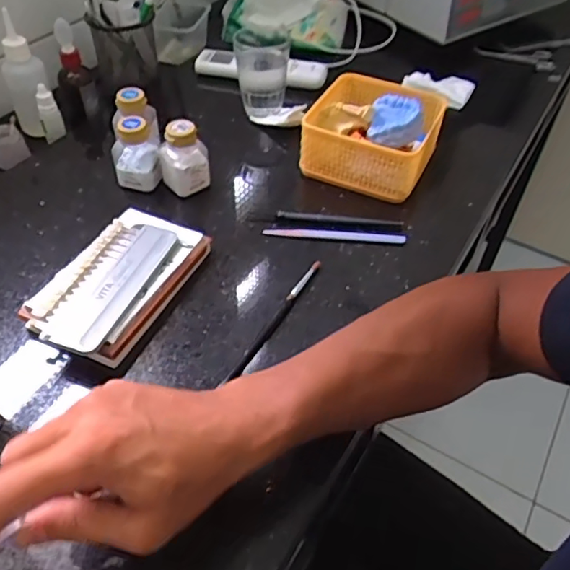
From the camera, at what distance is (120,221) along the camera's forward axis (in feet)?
1.74

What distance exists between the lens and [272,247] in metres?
0.55

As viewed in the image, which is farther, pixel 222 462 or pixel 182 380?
pixel 182 380

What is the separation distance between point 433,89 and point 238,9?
1.185ft

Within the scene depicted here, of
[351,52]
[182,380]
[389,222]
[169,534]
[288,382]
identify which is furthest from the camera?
[351,52]

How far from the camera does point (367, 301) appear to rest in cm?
50.9

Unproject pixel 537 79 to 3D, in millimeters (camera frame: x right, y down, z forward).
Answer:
(402, -327, 884)

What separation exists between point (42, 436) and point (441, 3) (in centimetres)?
108.9

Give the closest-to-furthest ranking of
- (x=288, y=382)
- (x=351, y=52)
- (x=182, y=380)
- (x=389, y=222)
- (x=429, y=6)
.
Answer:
(x=288, y=382)
(x=182, y=380)
(x=389, y=222)
(x=351, y=52)
(x=429, y=6)

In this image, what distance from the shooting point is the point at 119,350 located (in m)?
0.45

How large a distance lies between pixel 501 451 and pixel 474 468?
66mm

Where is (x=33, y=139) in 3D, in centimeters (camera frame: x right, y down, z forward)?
(-31.3, -18.1, 69.4)

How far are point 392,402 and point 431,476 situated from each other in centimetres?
33.7

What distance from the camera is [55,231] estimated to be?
1.838 ft

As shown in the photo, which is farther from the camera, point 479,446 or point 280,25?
point 479,446

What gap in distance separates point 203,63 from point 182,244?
1.198ft

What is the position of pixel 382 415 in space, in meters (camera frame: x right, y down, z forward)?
(0.069, 0.092, 0.392)

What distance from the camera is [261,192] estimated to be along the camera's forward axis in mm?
612

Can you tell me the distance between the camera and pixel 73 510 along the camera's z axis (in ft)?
1.00

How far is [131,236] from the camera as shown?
52.0 centimetres

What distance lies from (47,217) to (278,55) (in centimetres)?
33.9

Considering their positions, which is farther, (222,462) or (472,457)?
(472,457)

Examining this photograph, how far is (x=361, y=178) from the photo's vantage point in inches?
23.54
